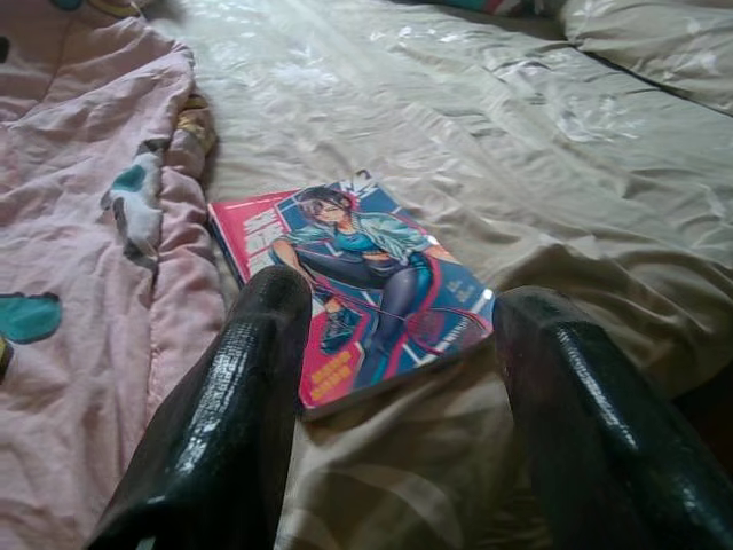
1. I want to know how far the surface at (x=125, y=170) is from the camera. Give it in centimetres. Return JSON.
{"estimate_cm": 36.6}
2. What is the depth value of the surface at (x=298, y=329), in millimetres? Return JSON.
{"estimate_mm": 88}
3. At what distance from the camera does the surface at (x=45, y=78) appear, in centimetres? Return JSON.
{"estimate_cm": 47.5}
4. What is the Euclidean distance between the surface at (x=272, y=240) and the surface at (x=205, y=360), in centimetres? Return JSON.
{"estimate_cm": 30.6}
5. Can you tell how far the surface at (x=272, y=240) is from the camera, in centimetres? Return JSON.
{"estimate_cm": 36.5}
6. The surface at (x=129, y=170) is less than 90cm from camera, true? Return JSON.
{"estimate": true}
